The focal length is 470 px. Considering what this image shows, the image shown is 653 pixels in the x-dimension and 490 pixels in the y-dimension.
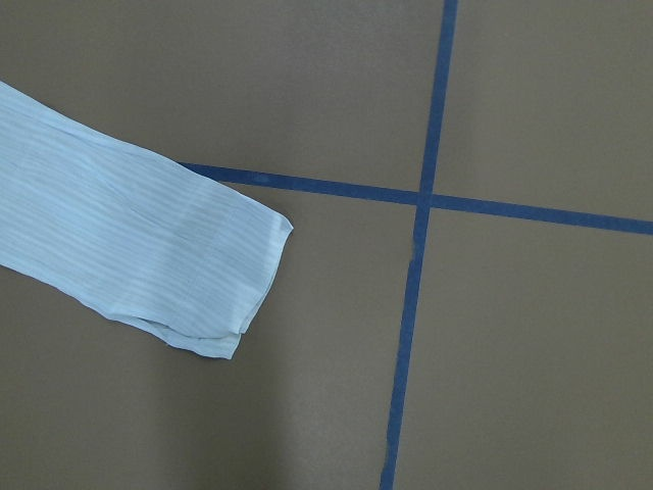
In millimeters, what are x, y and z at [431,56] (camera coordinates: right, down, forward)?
(75, -136, 344)

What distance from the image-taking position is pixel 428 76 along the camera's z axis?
1.130ft

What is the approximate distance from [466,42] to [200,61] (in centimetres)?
19.4

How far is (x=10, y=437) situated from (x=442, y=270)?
348 millimetres

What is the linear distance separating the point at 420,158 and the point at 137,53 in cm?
22.0

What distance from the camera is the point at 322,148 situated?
0.35 meters

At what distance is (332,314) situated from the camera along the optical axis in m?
0.35

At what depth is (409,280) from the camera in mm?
351

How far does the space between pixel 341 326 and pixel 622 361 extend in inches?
8.42

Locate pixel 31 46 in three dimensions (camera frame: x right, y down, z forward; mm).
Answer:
(-216, -144, 342)

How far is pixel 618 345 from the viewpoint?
35.4cm

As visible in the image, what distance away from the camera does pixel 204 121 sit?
34.5 centimetres

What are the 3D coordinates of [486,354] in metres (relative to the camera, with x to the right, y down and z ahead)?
(0.119, 0.083, 0.354)

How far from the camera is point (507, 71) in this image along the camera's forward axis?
1.130 feet

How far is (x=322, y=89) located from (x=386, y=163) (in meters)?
0.07

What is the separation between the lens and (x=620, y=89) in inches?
13.60

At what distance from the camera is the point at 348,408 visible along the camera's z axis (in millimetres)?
355

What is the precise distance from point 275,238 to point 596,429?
0.924 feet
